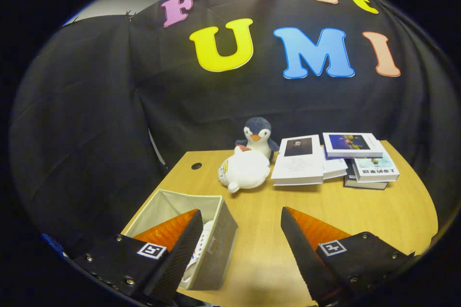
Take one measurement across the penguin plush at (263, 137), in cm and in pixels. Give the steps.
Physical size ≈ 15.0 cm
Endpoints: (243, 128), (276, 143)
Apparent size = √((276 − 243)² + (143 − 128)²) = 36 px
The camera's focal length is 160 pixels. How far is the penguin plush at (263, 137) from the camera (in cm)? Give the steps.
Depth = focal length × physical size / apparent size = 160 × 15.0 / 36 = 66.7 cm
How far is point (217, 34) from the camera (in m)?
0.586
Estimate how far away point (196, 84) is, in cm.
76.1
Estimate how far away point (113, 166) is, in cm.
69.2
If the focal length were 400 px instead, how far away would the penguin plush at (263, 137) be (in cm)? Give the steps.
Depth = focal length × physical size / apparent size = 400 × 15.0 / 36 = 166.7 cm
